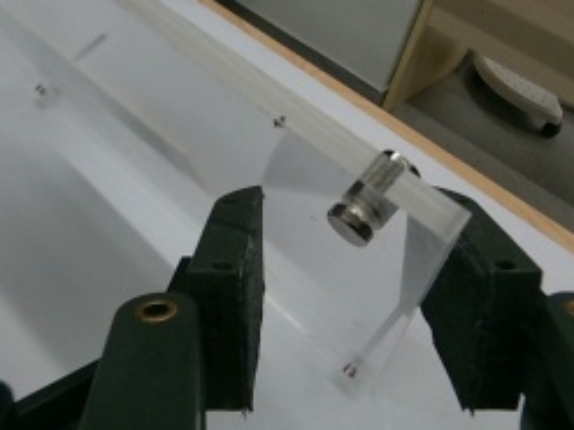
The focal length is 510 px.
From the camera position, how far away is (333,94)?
486mm

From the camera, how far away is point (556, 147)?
1.703 metres

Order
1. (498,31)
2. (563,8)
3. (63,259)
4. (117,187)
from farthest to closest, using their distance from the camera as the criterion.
(498,31) → (563,8) → (117,187) → (63,259)

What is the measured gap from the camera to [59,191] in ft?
1.083

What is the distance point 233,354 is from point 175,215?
0.882 feet

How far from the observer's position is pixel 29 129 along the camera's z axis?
36.4 centimetres

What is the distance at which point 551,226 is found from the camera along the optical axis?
44.2 centimetres

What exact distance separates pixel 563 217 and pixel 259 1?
46.89 inches

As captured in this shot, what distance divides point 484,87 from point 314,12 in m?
0.749

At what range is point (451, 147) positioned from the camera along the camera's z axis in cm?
157.8

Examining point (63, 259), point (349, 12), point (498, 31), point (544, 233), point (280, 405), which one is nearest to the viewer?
point (280, 405)

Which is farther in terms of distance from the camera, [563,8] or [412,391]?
[563,8]

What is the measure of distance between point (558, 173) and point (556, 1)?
614 mm

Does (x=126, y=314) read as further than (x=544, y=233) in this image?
No

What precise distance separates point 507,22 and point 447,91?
54.6 cm

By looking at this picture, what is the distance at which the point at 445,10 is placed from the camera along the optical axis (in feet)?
4.490

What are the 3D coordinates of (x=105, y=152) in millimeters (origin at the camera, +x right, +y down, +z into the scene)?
(-131, -46, 365)

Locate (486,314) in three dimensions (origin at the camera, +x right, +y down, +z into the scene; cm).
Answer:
(3.1, 1.5, 7.7)

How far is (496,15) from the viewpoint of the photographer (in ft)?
4.226

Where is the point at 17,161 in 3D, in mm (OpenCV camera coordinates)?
(-181, -36, 340)

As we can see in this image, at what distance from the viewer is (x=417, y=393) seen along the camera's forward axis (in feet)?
0.940

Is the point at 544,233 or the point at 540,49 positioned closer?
the point at 544,233

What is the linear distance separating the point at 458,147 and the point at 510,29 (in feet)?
1.338
